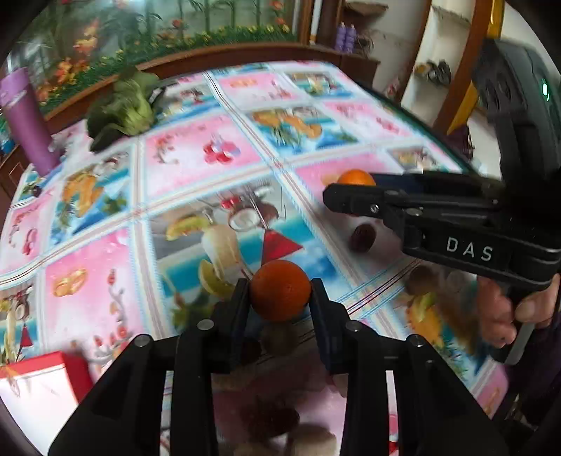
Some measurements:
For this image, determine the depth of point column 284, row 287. 103 millimetres
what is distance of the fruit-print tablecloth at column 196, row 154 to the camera 216 millimetres
